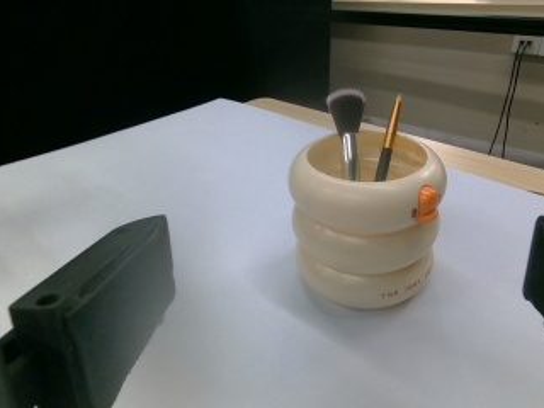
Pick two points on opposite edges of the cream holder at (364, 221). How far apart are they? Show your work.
Physical span ≈ 12.6 cm
Edge pixels: (368, 133), (368, 308)
Apparent span = 308 - 133 = 175 px
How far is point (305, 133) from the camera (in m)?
0.531
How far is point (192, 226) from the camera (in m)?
0.352
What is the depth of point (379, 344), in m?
0.236
